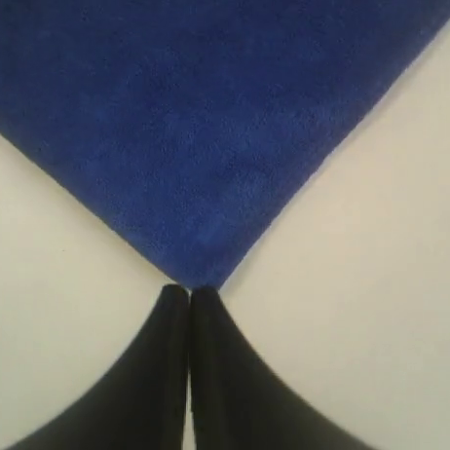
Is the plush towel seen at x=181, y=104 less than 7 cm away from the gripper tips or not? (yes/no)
no
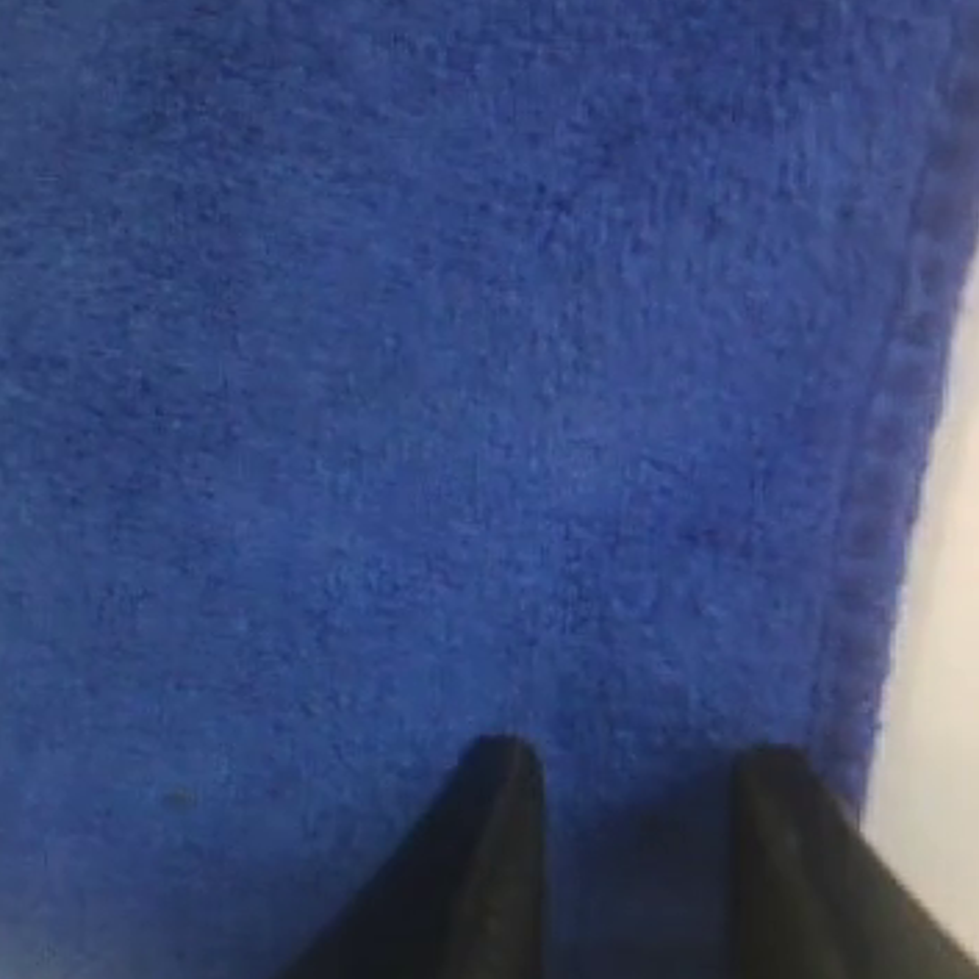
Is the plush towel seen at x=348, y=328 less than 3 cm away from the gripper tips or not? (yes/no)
no
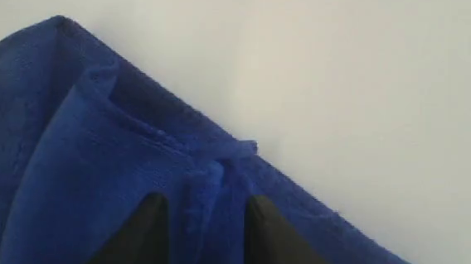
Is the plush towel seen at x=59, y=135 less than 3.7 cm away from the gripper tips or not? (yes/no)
no
